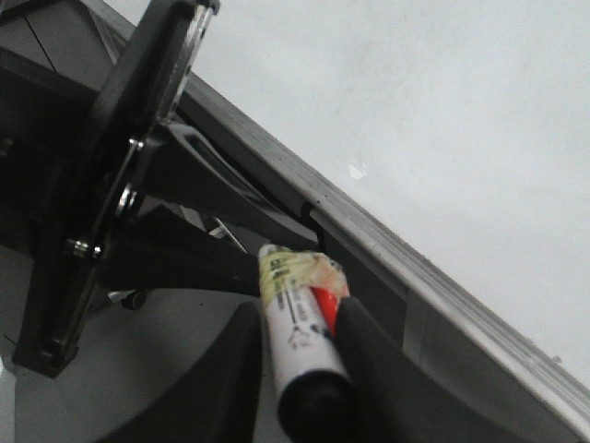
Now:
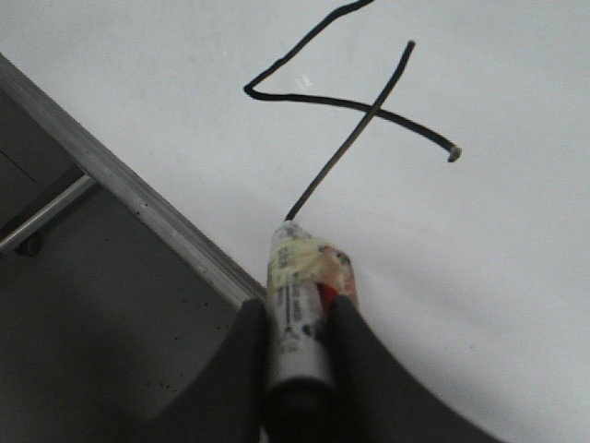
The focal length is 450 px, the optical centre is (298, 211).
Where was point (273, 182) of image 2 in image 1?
[446, 171]
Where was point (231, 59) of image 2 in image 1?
[419, 81]
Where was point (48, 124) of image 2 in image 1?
[250, 139]
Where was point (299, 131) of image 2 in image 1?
[475, 130]
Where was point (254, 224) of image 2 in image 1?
[425, 207]
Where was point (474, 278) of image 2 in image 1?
out of view
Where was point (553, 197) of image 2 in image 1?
out of view
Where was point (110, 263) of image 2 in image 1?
[201, 326]
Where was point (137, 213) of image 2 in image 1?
[318, 202]
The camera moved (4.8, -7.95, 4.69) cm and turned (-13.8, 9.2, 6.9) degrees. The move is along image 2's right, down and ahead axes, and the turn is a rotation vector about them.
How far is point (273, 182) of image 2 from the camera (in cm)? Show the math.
Match in image 1: (446, 171)
Lens distortion: small
Corrected for the turn = (446, 171) rotated by (13.8, -9.2, -6.9) degrees = (363, 47)
Shift in y = 47 - 182 = -135 px
Pixels from centre = 47 - 211 = -164 px
Depth = (focal length · move down - pixels from centre · move ahead) / shift = (450 · (-7.95) - (-164) · 4.69) / (-135) = (-3577.5 - (-769.16)) / (-135) = -2808.34 / (-135) = 20.8 cm
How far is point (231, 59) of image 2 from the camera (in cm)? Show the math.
Match in image 1: (419, 81)
Lens distortion: small
Corrected for the turn = (419, 81) rotated by (13.8, -9.2, -6.9) degrees = (328, -53)
Shift in y = -53 - 59 = -112 px
Pixels from centre = -53 - 211 = -264 px
Depth = (focal length · move down - pixels from centre · move ahead) / shift = (450 · (-7.95) - (-264) · 4.69) / (-112) = (-3577.5 - (-1238.16)) / (-112) = -2339.34 / (-112) = 20.9 cm
